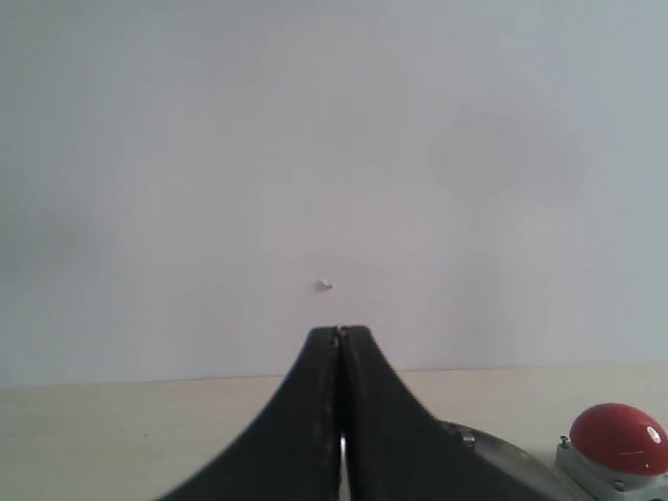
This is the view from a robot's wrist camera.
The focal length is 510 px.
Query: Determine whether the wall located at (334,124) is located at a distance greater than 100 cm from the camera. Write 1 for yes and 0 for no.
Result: 0
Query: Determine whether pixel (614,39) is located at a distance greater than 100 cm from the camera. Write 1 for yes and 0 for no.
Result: 0
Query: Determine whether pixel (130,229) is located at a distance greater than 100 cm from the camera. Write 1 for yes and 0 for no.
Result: 0
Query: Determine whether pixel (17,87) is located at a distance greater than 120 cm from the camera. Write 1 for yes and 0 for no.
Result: 0
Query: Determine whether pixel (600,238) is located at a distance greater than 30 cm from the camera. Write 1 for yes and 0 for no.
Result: 1
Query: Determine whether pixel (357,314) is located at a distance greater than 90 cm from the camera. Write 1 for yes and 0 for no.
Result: 0
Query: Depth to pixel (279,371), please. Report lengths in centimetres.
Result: Roughly 68.4 cm.
